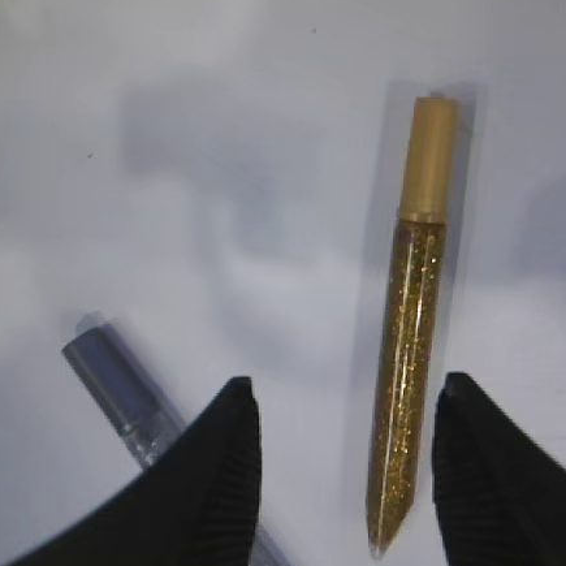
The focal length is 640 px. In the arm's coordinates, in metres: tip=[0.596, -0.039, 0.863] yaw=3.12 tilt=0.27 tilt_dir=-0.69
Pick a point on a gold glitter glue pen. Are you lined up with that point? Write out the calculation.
Gold glitter glue pen: pixel (409, 328)
Where the gripper would land: (384, 300)
Offset right in the picture ≈ 0.007 m
Offset up in the picture ≈ -0.007 m
Picture right, in the arm's axes = (cos(yaw), sin(yaw)) = (cos(3.12), sin(3.12)) = (-1.000, 0.022)
Picture up, in the arm's axes = (-sin(yaw), cos(yaw)) = (-0.022, -1.000)
Move = offset right · picture right + offset up · picture up = 0.007 · (-1.000, 0.022) + (-0.007) · (-0.022, -1.000) = (-0.007, 0.007) m
New position = tip + move = (0.596, -0.039) + (-0.007, 0.007) = (0.589, -0.032) m
Distance to move = √((-0.007)² + 0.007²) = 0.010 m
Lined up (within 0.02 m)? 0.010 < 0.02, so yes
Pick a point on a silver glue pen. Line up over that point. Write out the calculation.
Silver glue pen: pixel (126, 394)
Where the gripper would land: (384, 300)
Offset right in the picture ≈ -0.077 m
Offset up in the picture ≈ -0.035 m
Picture right, in the arm's axes = (cos(yaw), sin(yaw)) = (cos(3.12), sin(3.12)) = (-1.000, 0.022)
Picture up, in the arm's axes = (-sin(yaw), cos(yaw)) = (-0.022, -1.000)
Move = offset right · picture right + offset up · picture up = -0.077 · (-1.000, 0.022) + (-0.035) · (-0.022, -1.000) = (0.078, 0.033) m
New position = tip + move = (0.596, -0.039) + (0.078, 0.033) = (0.674, -0.006) m
Distance to move = √(0.078² + 0.033²) = 0.085 m
Lined up before the move (within 0.02 m)? 0.085 ≥ 0.02, so no
